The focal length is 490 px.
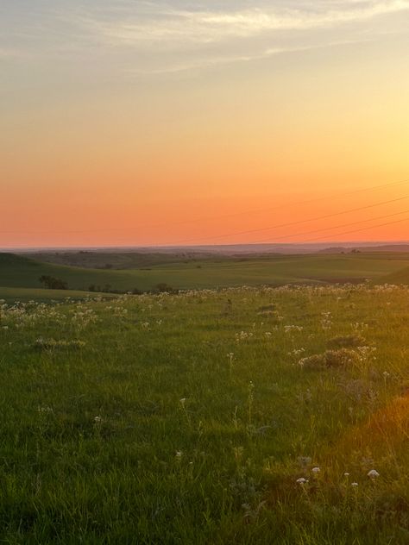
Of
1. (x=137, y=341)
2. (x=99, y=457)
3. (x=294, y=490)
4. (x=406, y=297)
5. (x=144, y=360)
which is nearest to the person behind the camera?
(x=294, y=490)

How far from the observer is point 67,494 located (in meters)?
5.37

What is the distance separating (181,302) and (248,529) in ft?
75.5

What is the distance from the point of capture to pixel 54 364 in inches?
472

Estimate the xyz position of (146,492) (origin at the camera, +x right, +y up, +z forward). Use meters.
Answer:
(-0.64, -2.41, 5.38)

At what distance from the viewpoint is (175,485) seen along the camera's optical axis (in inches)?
214

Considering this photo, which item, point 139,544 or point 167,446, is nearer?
point 139,544

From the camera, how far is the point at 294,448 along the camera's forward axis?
20.1 feet

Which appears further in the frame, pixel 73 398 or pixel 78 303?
pixel 78 303

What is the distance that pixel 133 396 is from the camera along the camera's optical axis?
29.5 ft

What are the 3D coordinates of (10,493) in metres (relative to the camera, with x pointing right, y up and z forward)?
(-2.15, -2.46, 5.46)

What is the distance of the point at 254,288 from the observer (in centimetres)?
4134

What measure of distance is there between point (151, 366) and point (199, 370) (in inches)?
55.2

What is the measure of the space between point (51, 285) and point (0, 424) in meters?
62.9

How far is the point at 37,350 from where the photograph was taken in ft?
45.9

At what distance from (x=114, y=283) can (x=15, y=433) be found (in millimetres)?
68089

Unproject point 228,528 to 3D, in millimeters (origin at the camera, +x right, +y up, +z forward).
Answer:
(222, -2394, 4594)

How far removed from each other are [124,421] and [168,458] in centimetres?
172

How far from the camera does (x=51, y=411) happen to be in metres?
8.25

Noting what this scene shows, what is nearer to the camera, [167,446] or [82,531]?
[82,531]

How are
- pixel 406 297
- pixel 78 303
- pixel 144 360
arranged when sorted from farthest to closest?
pixel 78 303, pixel 406 297, pixel 144 360

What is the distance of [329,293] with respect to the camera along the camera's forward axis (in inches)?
1163

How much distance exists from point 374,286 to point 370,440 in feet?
96.7
